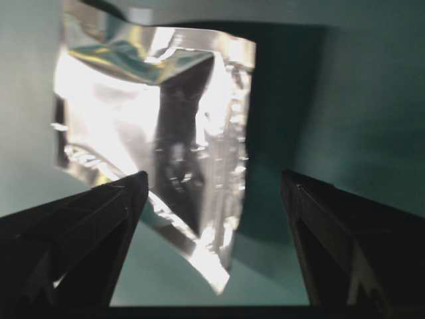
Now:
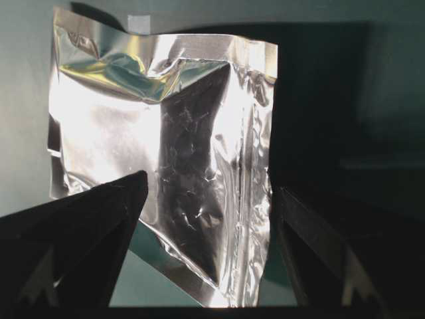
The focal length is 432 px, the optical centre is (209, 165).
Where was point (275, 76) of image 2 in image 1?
[252, 66]
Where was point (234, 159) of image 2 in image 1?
[218, 134]
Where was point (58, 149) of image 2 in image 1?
[63, 123]
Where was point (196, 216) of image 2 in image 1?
[184, 180]
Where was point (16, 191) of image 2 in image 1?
[18, 162]
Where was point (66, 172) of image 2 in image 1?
[68, 144]
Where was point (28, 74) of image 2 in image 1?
[34, 54]
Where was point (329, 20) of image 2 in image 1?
[296, 23]
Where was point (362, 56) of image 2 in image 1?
[320, 53]
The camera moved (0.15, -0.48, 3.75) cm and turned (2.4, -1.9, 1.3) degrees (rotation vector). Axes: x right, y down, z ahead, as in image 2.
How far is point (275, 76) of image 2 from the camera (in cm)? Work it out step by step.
Match in image 1: (252, 66)
Lens distortion: small
Without the rotation = (252, 66) rotated by (-2.4, 1.9, -1.3) degrees = (264, 83)
Shift in x = 264 − 275 = -11 px
Pixels from centre = 264 − 209 = 55 px
Depth = (focal length × move right − pixels from centre × move ahead) ÷ shift = (432 × 0.15 − 55 × 3.75) ÷ (-11) = (64.8 − 206.25) ÷ (-11) = -141.45 ÷ (-11) = 12.9 cm
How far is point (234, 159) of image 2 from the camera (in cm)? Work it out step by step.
Match in image 1: (218, 134)
Lens distortion: small
Without the rotation = (218, 134) rotated by (-2.4, 1.9, -1.3) degrees = (232, 152)
Shift in y = 152 − 159 = -7 px, too small to triangulate
Estimated depth ≈ 15.8 cm
